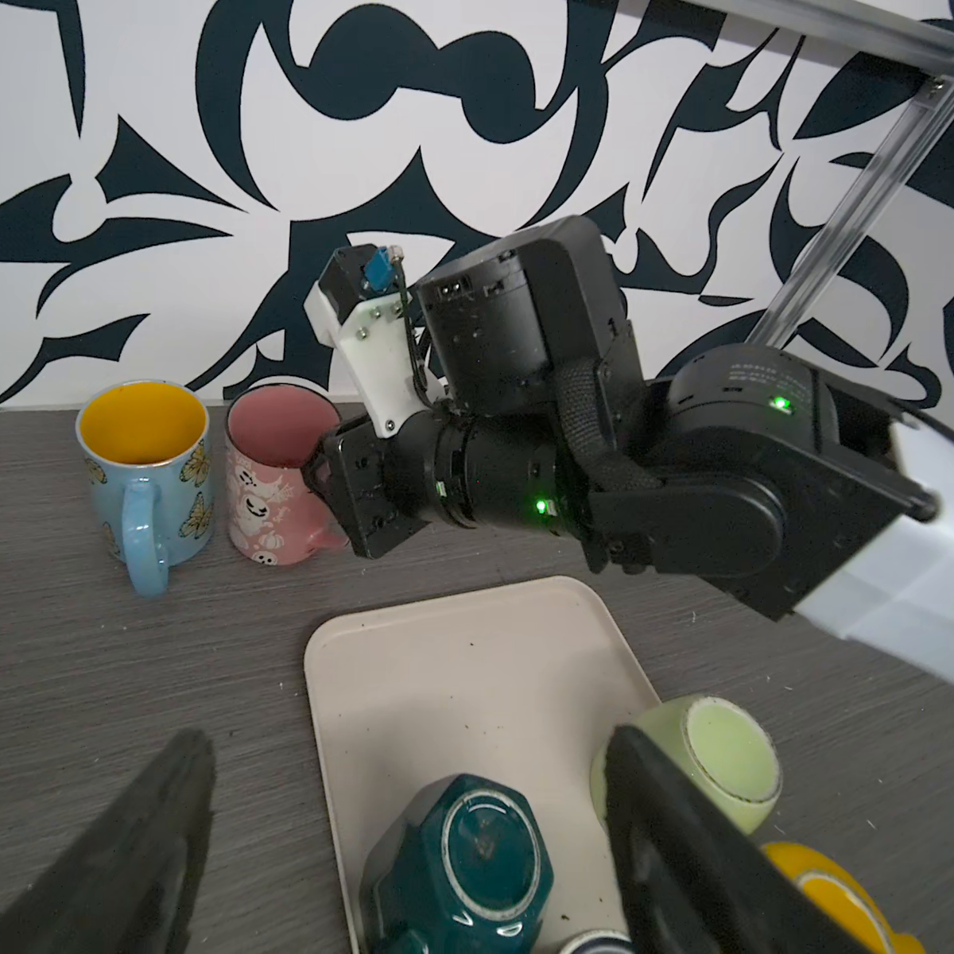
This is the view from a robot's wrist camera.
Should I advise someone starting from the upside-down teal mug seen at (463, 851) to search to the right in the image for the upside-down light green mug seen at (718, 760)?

yes

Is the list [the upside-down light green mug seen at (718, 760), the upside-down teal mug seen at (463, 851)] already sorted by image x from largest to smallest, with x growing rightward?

yes

